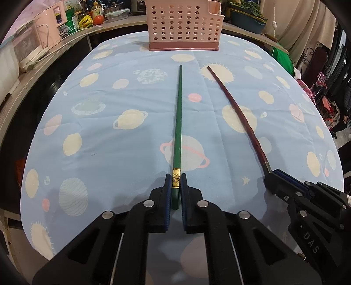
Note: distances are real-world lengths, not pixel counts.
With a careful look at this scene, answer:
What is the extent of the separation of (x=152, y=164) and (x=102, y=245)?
3.85 inches

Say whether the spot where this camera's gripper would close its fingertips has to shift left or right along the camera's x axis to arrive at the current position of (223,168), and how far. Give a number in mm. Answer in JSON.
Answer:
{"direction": "right", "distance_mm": 50}

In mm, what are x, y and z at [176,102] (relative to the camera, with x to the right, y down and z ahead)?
(0, -54, 179)

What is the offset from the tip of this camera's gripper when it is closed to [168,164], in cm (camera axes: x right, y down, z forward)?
(-0.8, -1.2, 0.6)

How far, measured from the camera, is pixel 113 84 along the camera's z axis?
0.666 ft

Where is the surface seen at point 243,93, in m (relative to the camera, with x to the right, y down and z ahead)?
(0.114, -0.083, 0.197)

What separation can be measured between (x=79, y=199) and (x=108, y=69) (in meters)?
0.248

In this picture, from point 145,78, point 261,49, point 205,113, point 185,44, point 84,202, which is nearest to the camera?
point 84,202

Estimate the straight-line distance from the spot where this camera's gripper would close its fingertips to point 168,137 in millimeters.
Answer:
46

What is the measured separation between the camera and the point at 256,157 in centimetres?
14.1

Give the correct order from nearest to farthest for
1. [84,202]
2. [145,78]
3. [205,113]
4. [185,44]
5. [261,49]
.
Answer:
[84,202], [205,113], [145,78], [185,44], [261,49]

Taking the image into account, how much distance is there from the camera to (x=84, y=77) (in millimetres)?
223

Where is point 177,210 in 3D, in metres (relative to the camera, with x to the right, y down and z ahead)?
(0.001, 0.063, 0.114)

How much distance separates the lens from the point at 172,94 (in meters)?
0.188

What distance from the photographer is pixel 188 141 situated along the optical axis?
149 millimetres

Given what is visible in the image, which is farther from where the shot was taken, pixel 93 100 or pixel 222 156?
pixel 93 100

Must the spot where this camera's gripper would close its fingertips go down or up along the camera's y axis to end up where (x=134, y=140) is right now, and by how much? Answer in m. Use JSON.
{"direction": "up", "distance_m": 0.037}

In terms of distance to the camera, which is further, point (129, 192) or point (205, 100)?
point (205, 100)

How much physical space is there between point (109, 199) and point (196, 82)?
0.673 feet

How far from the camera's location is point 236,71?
23.1 centimetres

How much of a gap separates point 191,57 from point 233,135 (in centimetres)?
20.6

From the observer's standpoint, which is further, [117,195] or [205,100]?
[205,100]

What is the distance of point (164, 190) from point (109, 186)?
0.215 ft

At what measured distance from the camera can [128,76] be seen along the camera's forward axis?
212mm

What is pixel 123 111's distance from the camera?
6.73 inches

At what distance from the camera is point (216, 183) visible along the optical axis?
12.6cm

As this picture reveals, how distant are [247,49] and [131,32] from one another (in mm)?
503
